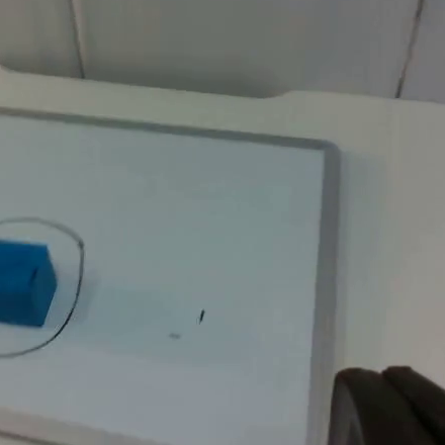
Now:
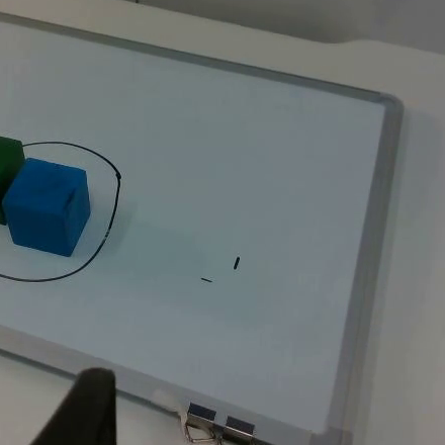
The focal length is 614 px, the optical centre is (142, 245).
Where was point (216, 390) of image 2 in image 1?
[195, 442]
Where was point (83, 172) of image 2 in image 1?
[44, 247]
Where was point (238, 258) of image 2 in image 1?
[202, 311]
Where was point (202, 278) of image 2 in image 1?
[171, 334]
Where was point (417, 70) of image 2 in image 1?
[349, 115]
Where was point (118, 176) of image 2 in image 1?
[81, 244]
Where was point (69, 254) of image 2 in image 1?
[40, 324]
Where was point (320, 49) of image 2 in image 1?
[257, 105]
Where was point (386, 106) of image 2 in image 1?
[325, 152]
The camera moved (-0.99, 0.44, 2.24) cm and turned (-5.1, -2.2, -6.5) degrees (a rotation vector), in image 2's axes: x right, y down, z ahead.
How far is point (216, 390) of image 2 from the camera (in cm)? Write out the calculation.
Match in image 1: (195, 442)
Lens distortion: small
With the camera's turn undone = (195, 442) rotated by (5.1, 2.2, 6.5) degrees = (198, 390)
Shift in x = 198 - 216 = -18 px
Pixels from centre = 198 - 142 = 56 px
Depth = (focal length · move right - pixels from centre · move ahead) / shift = (614 · (-0.99) - 56 · 2.24) / (-18) = (-607.86 - 125.44) / (-18) = -733.3 / (-18) = 40.7 cm
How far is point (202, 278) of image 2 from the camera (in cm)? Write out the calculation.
Match in image 1: (171, 334)
Lens distortion: small
With the camera's turn undone = (171, 334) rotated by (5.1, 2.2, 6.5) degrees = (187, 283)
Shift in x = 187 - 202 = -15 px
Pixels from centre = 187 - 142 = 45 px
Depth = (focal length · move right - pixels from centre · move ahead) / shift = (614 · (-0.99) - 45 · 2.24) / (-15) = (-607.86 - 100.8) / (-15) = -708.66 / (-15) = 47.2 cm
